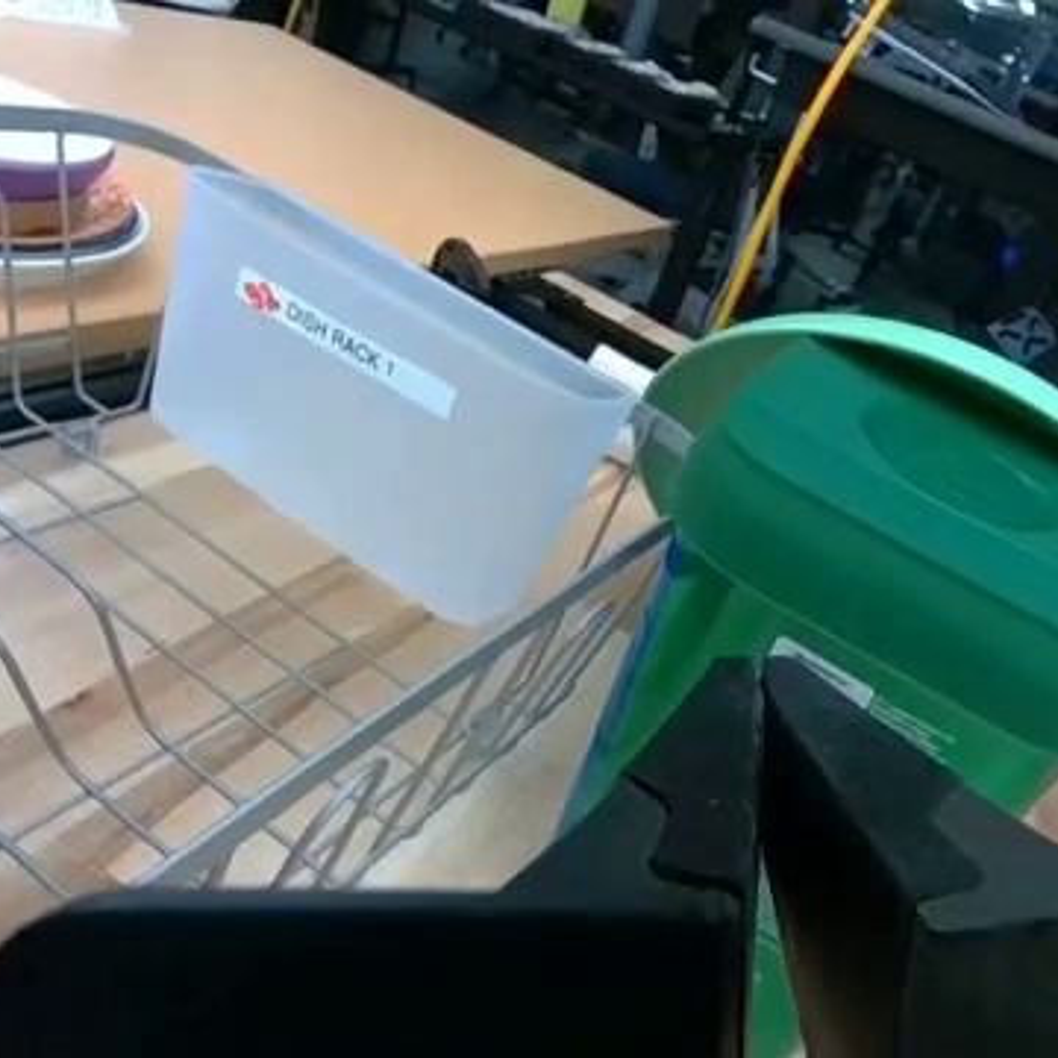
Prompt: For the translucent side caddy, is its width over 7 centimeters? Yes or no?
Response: Yes.

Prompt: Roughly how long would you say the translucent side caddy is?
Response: 18.8 centimeters.

